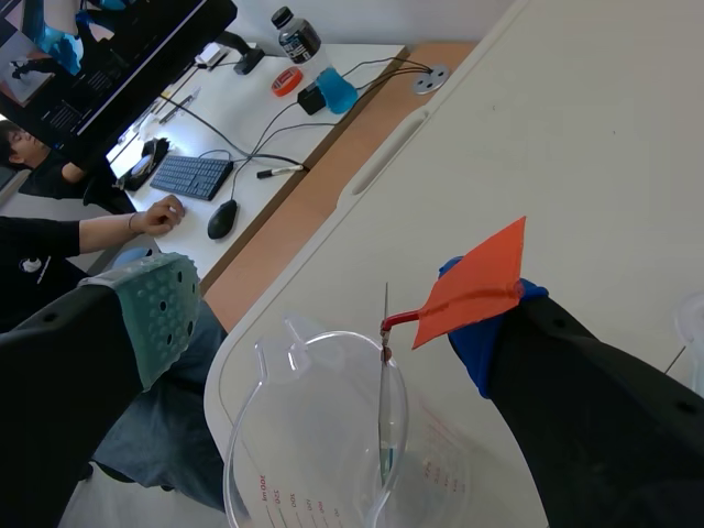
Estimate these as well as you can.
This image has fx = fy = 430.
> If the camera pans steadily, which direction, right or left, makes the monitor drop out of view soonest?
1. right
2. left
1
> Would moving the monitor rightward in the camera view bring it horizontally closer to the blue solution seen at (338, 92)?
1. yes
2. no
1
